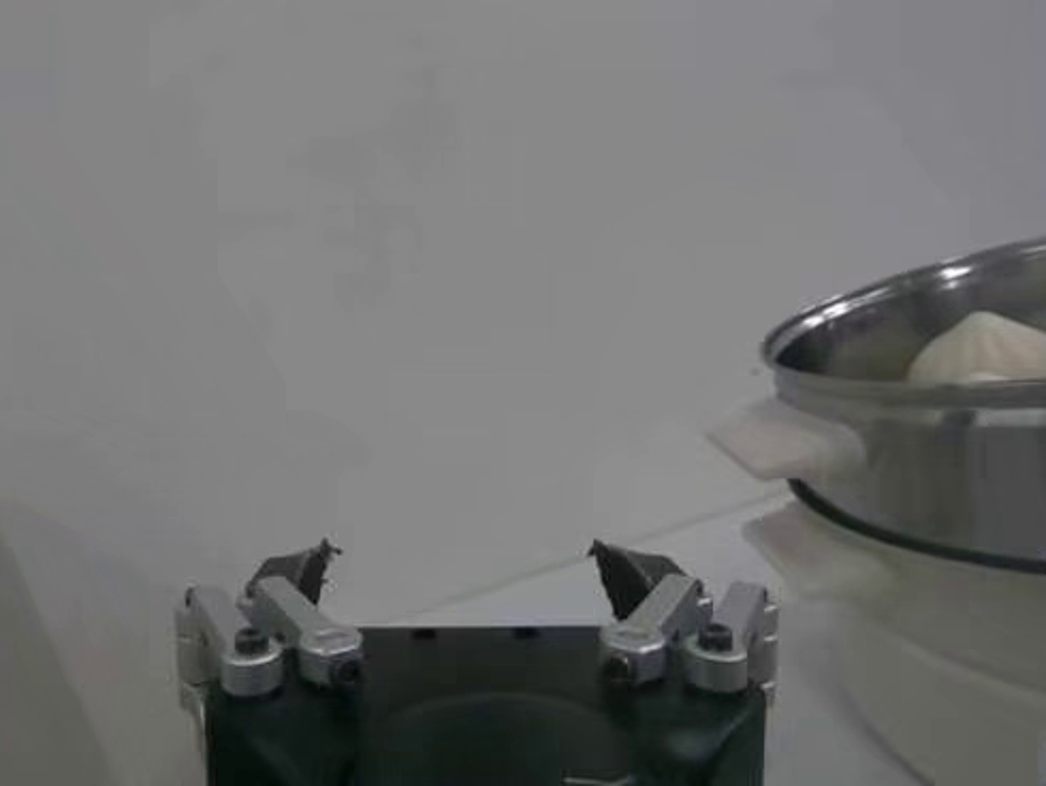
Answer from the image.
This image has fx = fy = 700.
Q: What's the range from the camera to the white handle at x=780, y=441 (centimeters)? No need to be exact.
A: 32
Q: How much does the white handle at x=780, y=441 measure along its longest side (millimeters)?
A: 65
